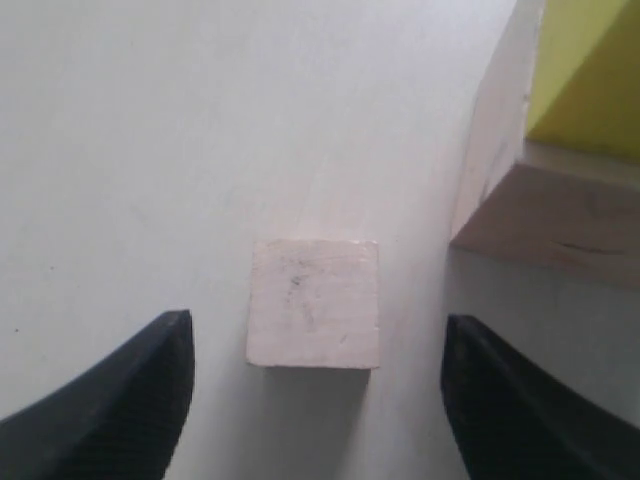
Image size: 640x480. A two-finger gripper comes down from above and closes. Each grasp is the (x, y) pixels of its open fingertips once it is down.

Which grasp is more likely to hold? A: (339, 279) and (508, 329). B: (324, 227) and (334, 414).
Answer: B

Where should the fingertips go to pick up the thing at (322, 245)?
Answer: [[316, 441], [326, 207]]

